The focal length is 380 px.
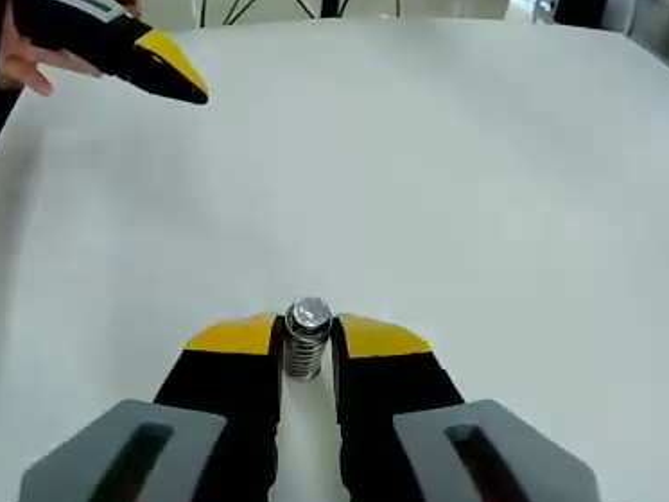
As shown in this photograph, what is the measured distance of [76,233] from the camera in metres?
0.19

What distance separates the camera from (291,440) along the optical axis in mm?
148

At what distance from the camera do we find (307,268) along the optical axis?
20.7 cm

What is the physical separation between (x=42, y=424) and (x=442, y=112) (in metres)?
0.39

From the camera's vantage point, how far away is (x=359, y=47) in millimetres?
425

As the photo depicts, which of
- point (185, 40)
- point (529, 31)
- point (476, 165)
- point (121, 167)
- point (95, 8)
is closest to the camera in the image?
point (95, 8)

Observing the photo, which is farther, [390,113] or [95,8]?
[390,113]

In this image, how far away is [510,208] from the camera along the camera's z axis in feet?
0.86

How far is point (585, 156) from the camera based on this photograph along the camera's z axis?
1.087 ft

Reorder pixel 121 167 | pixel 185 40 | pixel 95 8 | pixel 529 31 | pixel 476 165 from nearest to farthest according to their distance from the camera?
pixel 95 8
pixel 121 167
pixel 476 165
pixel 185 40
pixel 529 31

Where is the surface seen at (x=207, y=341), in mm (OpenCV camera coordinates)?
(-34, 26, 98)

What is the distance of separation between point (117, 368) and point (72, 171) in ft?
0.53

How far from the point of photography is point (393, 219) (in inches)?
9.44

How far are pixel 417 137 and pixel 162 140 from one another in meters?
0.21

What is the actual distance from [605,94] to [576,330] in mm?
493

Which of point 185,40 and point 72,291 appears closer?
point 72,291

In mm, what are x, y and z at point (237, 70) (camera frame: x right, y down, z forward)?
(-98, -182, 347)

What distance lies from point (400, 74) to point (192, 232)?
0.976 feet

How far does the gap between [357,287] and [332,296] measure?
15 millimetres

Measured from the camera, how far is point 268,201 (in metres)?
0.23

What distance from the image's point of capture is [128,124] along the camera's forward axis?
0.879 feet

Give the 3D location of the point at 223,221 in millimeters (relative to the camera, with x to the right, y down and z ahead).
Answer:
(-66, -17, 219)

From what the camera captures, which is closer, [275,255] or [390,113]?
[275,255]
